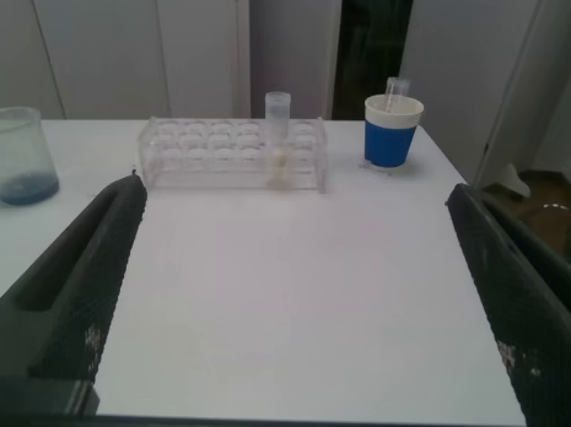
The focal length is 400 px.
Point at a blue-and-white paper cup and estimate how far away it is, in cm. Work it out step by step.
Location: (391, 126)
Edge pixels: (394, 102), (394, 167)
Size in pixels = 167 - 102 = 65 px
Real size ≈ 8.9 cm
Depth = focal length * real size / size in pixels = 400 * 8.9 / 65 = 54.8 cm
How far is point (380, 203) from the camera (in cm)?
50.0
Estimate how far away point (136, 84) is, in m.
1.41
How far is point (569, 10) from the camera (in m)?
1.39
